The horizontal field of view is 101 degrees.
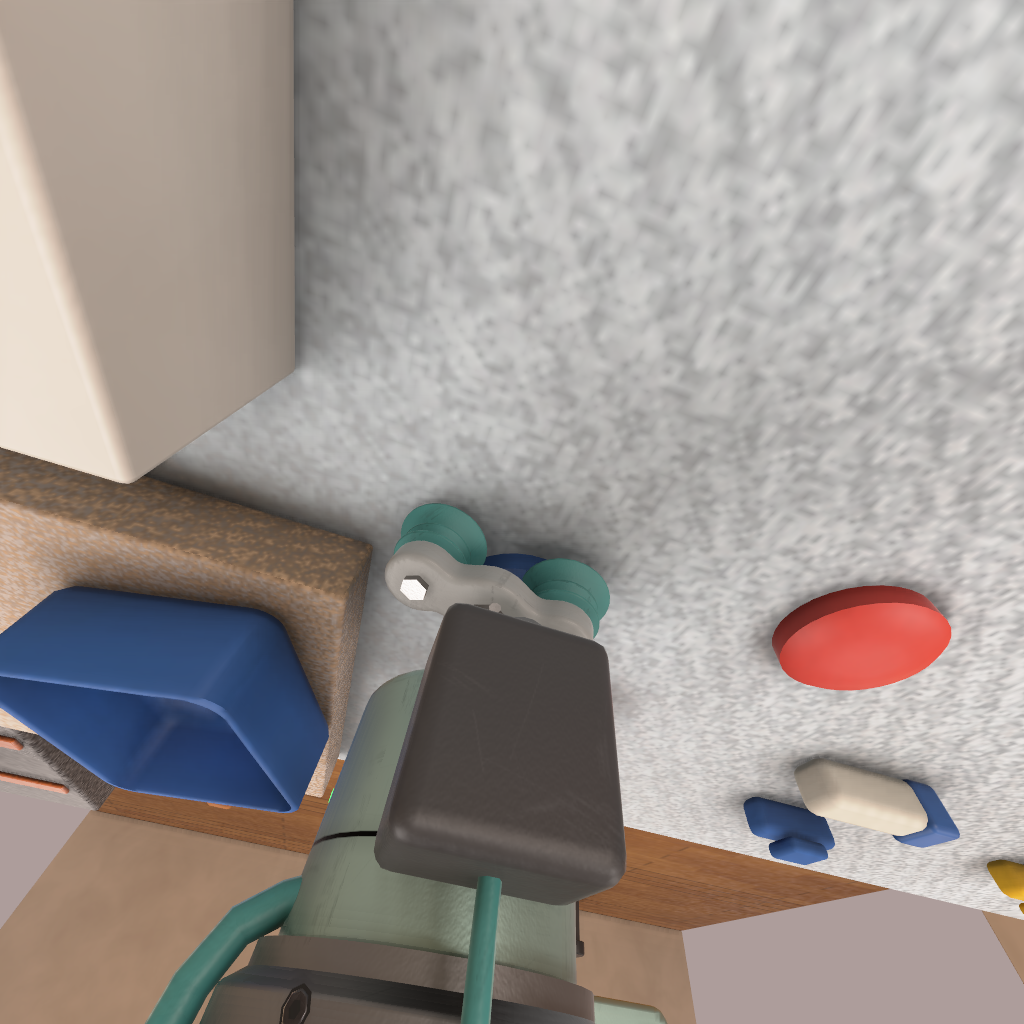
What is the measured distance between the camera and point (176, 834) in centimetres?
421.3

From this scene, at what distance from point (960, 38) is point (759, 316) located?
48mm

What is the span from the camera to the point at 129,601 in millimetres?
143

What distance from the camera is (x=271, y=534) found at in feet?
0.492

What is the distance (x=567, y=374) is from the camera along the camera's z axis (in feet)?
0.375

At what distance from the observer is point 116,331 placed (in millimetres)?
63

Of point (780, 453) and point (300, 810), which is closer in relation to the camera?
point (780, 453)

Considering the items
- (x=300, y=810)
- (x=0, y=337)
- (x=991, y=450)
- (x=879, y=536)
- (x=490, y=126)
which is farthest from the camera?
(x=300, y=810)

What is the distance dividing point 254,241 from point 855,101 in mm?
120

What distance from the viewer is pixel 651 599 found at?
0.546 feet

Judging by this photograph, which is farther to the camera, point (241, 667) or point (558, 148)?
point (241, 667)

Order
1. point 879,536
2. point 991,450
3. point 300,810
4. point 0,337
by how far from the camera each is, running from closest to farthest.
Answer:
point 0,337 < point 991,450 < point 879,536 < point 300,810

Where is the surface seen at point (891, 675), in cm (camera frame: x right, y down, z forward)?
(14.8, 6.4, 16.2)

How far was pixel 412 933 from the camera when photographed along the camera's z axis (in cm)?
5.8

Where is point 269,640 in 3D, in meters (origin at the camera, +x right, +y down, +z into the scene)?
(-0.083, 0.044, 0.142)

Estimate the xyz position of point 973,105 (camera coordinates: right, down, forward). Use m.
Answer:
(0.085, -0.075, 0.077)

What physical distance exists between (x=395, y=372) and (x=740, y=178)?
9.2cm

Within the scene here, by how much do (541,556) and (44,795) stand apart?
1.827 m

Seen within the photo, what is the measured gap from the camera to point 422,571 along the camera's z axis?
0.419 ft

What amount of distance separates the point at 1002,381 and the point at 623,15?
0.121 meters

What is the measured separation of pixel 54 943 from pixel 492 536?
247.29 inches

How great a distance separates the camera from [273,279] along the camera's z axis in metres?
0.096
